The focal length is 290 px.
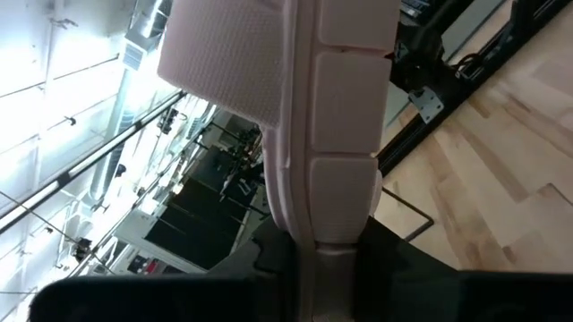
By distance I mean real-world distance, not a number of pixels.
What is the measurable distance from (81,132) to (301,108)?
4.363 m

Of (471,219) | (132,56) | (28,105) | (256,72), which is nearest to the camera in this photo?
(256,72)

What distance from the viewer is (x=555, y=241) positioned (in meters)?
0.307

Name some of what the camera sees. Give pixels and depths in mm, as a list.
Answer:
- pink slide (329, 234): 76 mm

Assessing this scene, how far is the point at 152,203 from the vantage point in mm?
4835

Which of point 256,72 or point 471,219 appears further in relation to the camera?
point 471,219

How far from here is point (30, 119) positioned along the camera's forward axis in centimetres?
287.4

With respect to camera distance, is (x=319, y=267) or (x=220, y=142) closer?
(x=319, y=267)

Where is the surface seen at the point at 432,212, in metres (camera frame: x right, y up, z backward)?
(0.245, -0.083, -0.491)

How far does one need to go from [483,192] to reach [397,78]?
265 millimetres

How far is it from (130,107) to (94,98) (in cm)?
40.0

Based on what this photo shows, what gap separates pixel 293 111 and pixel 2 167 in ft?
12.837

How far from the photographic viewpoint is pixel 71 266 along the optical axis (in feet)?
14.460

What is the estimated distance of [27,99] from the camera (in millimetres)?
2745

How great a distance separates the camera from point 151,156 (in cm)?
471.0

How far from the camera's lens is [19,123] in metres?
2.785

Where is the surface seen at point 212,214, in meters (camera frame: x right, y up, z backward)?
(-1.450, -0.959, -5.502)

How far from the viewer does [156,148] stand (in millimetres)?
4720
